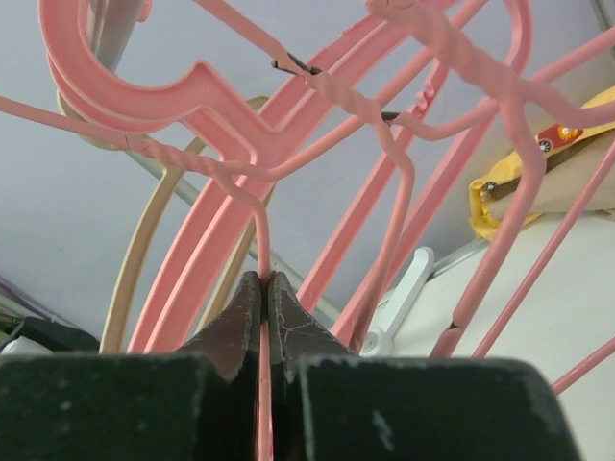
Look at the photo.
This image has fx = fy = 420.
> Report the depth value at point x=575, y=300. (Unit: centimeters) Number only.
52.7
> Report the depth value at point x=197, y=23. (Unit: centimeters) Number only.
51.7
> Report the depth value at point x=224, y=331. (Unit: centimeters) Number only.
8.8
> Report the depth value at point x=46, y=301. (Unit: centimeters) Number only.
78.2
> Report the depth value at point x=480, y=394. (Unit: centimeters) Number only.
3.4
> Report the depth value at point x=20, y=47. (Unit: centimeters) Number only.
51.9
